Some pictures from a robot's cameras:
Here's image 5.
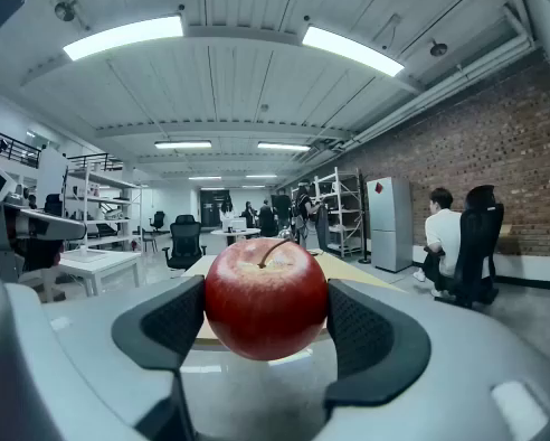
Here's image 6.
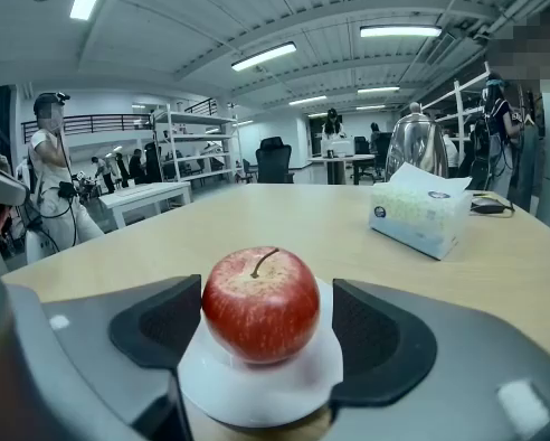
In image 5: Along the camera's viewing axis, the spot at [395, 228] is 2.28 meters out.
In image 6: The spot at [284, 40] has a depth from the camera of 1.85 meters.
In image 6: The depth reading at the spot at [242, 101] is 4.17 meters.
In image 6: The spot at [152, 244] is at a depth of 0.30 meters.
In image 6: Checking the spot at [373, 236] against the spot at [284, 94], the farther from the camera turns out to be the spot at [284, 94].
